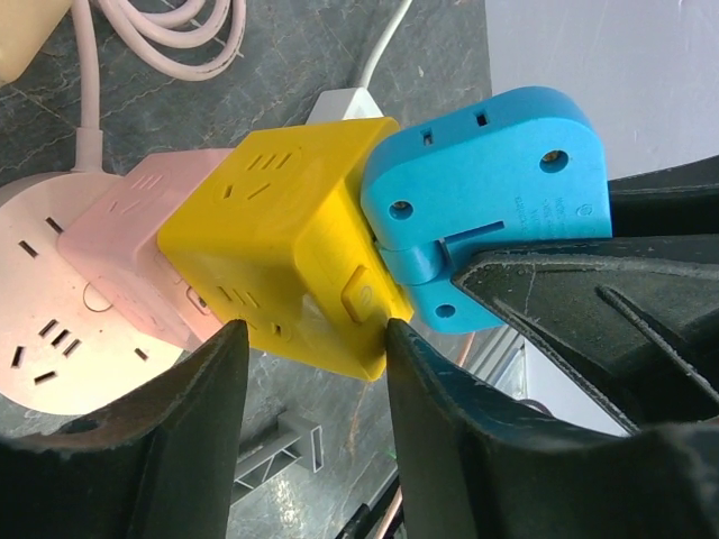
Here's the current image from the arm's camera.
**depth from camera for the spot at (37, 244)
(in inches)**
about 6.7 in

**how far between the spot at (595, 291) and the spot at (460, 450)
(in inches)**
about 3.1 in

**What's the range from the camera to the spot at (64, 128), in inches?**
about 7.8 in

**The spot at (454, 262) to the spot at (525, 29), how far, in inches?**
about 19.2 in

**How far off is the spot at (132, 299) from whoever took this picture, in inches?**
about 6.7 in

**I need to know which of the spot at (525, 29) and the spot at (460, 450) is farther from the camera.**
the spot at (525, 29)

